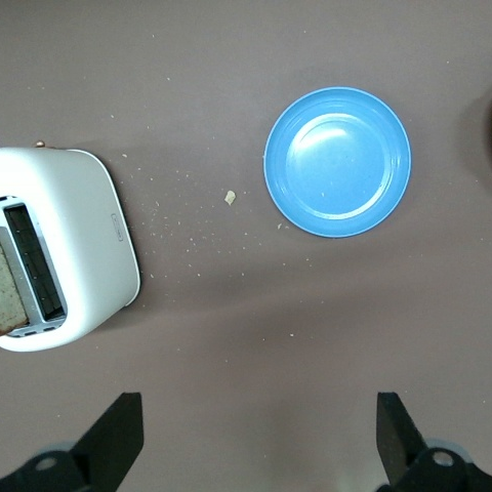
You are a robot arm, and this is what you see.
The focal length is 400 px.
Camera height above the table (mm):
572
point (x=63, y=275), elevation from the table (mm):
163
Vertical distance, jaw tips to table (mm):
422
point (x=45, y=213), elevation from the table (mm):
162
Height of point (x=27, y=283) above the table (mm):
158
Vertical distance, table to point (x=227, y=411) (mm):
0
